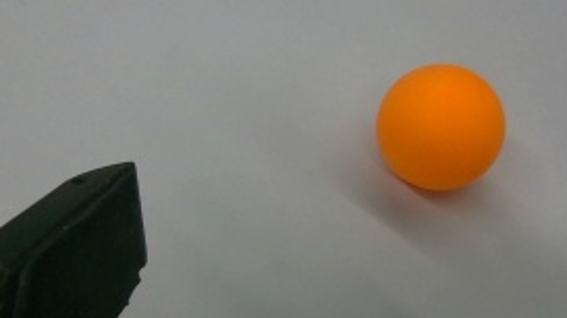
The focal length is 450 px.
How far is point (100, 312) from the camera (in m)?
0.068
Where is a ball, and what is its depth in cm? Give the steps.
Pixel: (441, 125)
Edge pixels: (376, 128), (505, 128)
Apparent size = 505 - 376 = 129 px
Actual size ~ 3.9 cm
Distance from the camera = focal length * actual size / apparent size = 450 * 3.9 / 129 = 13.6 cm
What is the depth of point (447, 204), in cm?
15.5
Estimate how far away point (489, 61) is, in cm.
19.1
